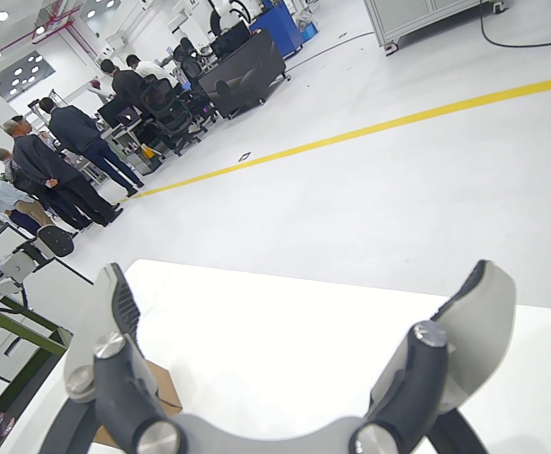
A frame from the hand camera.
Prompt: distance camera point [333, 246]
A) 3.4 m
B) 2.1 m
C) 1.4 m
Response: C)

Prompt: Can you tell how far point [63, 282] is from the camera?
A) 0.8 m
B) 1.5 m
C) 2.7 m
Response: B)

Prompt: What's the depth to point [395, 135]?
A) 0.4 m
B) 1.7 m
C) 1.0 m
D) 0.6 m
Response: B)

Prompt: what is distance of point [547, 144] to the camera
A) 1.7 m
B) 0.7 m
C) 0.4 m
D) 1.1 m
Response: D)

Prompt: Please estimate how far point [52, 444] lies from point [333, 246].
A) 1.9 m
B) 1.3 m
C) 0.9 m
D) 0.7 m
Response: B)

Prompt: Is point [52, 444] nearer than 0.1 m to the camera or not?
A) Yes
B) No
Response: A)

